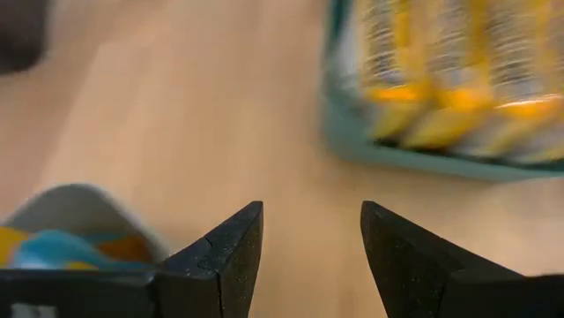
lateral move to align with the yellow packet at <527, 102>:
5 in right
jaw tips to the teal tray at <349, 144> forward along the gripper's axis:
4 in
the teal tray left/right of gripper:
right
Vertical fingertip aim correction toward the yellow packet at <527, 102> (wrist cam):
up
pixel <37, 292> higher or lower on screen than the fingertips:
lower
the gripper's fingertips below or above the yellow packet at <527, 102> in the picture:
below
